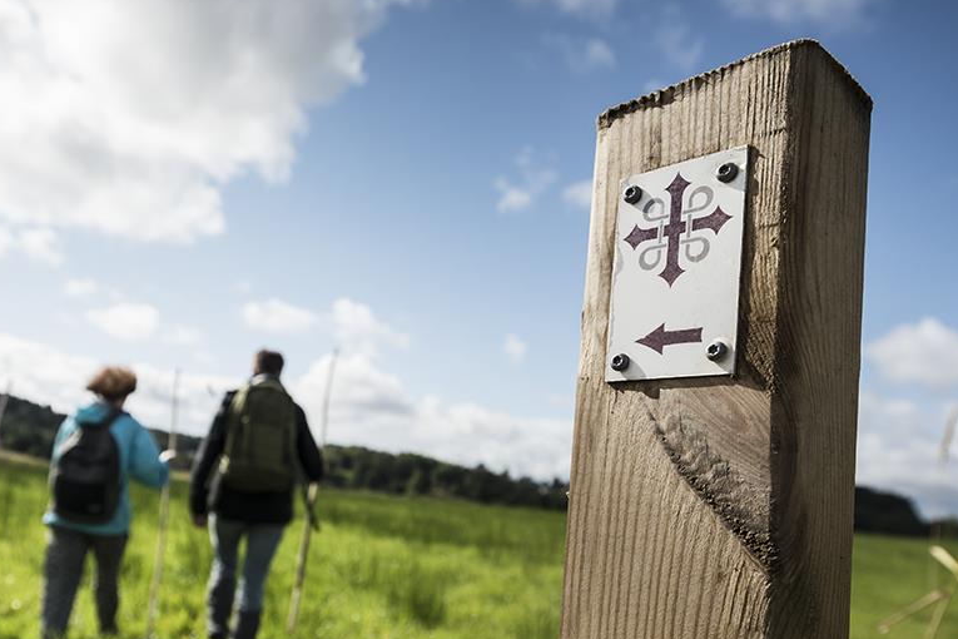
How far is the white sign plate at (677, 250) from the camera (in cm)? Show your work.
Endpoints: (684, 161), (669, 380)
True size ≈ 28.5 cm
Size in pixels = sqrt((684 - 669)^2 + (380 - 161)^2) = 220 px
Focal length ≈ 810 px
Depth = focal length * true size / size in pixels = 810 * 28.5 / 220 = 104.9 cm
